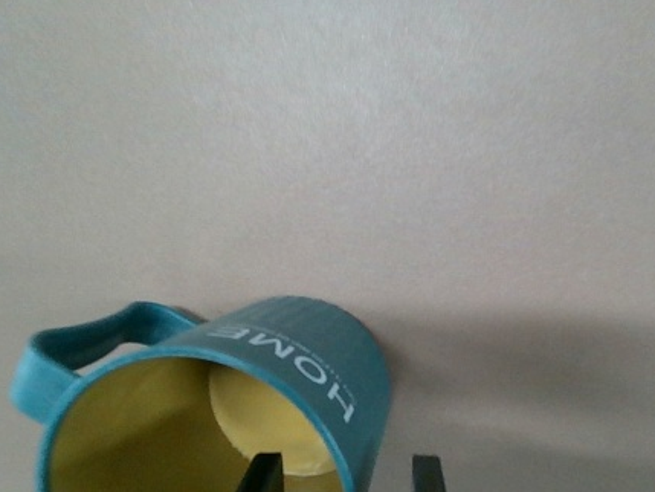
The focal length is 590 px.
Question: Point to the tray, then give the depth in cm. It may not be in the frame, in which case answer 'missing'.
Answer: missing

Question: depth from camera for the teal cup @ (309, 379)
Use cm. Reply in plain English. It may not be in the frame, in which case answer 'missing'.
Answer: 15.5 centimeters, roughly.

